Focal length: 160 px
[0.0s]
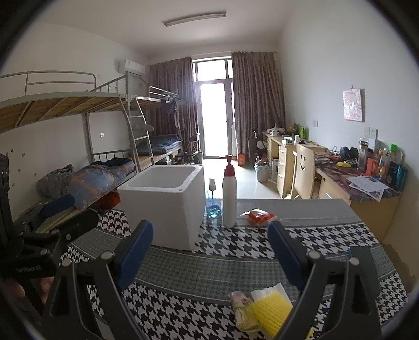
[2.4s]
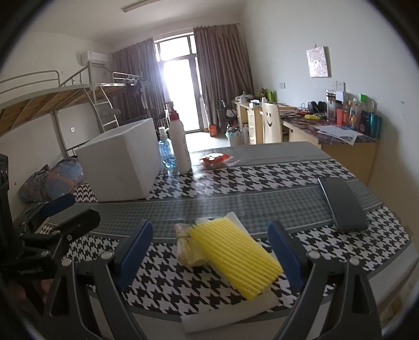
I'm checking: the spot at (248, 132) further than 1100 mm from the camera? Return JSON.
{"answer": true}

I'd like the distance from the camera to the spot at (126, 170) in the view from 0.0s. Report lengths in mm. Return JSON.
{"answer_mm": 1807}

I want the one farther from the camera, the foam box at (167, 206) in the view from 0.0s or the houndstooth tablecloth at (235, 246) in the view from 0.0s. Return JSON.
{"answer": "houndstooth tablecloth"}

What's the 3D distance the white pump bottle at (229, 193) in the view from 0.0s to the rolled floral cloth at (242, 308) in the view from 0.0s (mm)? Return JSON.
{"answer_mm": 273}

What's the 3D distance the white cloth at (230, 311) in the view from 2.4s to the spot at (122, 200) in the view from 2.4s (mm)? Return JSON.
{"answer_mm": 345}

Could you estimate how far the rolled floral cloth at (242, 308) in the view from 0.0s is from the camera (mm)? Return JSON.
{"answer_mm": 178}

